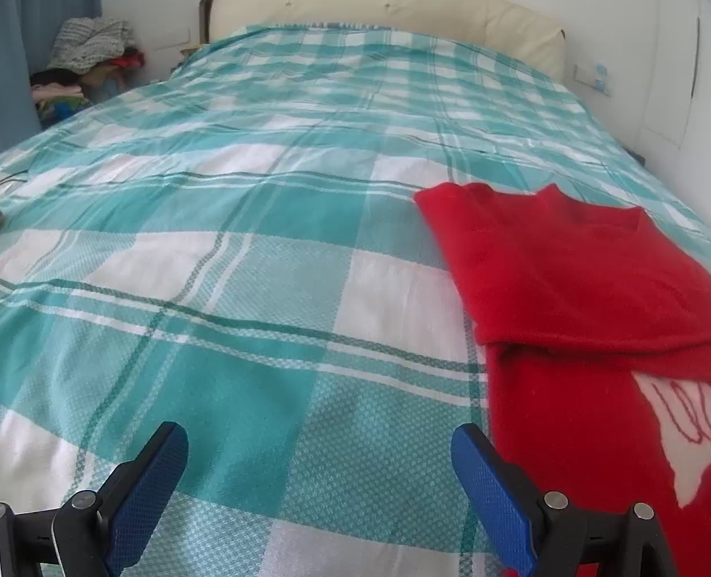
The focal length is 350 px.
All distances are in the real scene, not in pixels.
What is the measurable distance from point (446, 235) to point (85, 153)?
0.560 metres

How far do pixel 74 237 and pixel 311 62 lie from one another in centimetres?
113.6

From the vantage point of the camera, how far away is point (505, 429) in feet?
0.456

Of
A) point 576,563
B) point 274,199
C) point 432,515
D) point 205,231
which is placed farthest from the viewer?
point 274,199

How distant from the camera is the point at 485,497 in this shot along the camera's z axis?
8.0 centimetres

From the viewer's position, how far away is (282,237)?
0.236m

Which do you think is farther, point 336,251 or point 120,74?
point 120,74

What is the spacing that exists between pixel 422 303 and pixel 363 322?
1.59 inches

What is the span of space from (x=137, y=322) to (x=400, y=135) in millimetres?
388

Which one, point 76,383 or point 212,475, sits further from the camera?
point 76,383

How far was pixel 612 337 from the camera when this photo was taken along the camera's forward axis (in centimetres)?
18.4

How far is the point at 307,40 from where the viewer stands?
1.125 metres

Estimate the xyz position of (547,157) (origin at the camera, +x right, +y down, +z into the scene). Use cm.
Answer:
(32.6, -22.8, 50.3)

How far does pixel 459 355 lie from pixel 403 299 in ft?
0.156

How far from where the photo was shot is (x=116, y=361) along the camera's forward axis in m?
0.146

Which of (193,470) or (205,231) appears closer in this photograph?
(193,470)

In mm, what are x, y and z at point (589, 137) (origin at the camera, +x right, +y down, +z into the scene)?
(703, -467, 809)

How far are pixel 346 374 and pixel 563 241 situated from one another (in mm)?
231

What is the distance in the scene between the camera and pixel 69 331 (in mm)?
157

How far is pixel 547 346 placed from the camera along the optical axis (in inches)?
6.70

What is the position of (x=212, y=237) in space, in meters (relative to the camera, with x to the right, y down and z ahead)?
(-0.099, -0.038, 0.232)

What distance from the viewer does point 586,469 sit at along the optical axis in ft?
0.398

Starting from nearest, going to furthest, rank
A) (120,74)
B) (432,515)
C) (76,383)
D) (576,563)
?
(576,563) < (432,515) < (76,383) < (120,74)
